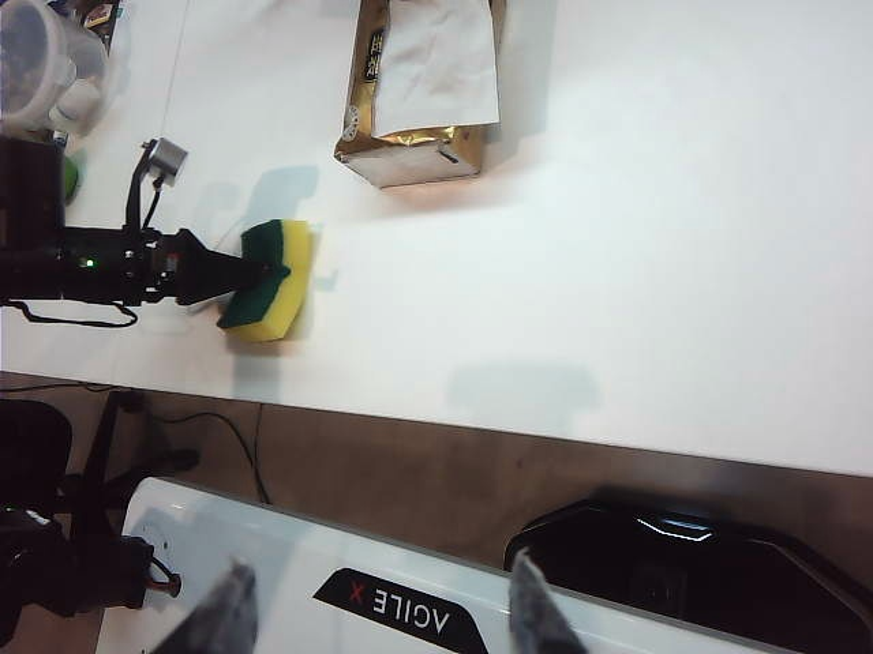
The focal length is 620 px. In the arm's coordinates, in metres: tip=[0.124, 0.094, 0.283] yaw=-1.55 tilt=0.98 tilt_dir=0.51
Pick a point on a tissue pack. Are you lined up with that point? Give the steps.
Tissue pack: pixel (416, 96)
Spot straight below the gripper: (853, 517)
Offset right in the image: about -0.159 m
Offset up in the image: about 0.266 m
Image right, in the arm's axes = (cos(yaw), sin(yaw)) = (cos(-1.55), sin(-1.55)) = (0.021, -1.000)
Image up, in the arm's axes = (-sin(yaw), cos(yaw)) = (1.000, 0.021)
Move = offset right * image right + offset up * image up = -0.159 * (0.021, -1.000) + 0.266 * (1.000, 0.021) = (0.263, 0.165) m
Goal = tip + move = (0.124, 0.094) + (0.263, 0.165) = (0.387, 0.259) m
Distance to move = sqrt(0.263^2 + 0.165^2) = 0.310 m
Lined up (within 0.02 m)? 0.310 >= 0.02, so no
